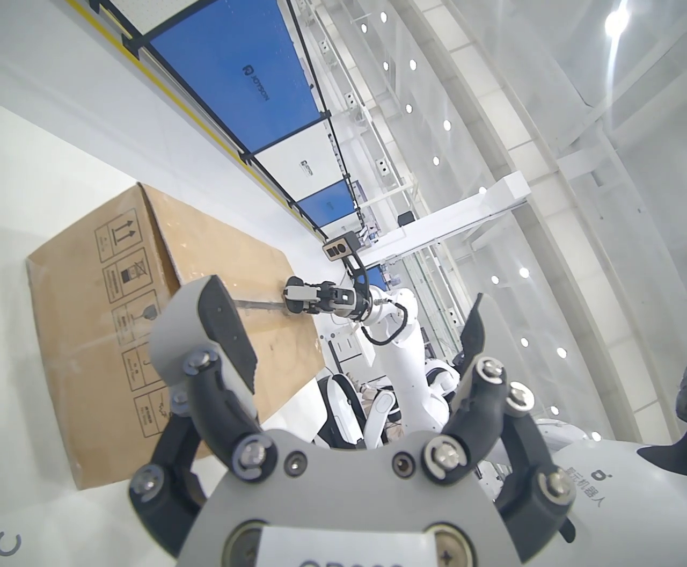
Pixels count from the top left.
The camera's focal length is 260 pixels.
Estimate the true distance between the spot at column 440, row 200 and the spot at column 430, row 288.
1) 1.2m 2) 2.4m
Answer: 2)
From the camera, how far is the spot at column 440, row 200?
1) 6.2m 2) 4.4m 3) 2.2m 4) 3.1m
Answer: 1)
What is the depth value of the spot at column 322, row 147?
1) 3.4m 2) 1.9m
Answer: 1)
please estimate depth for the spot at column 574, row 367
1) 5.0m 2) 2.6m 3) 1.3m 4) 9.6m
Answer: 1)
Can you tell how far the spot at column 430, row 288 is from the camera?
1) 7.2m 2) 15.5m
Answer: 1)
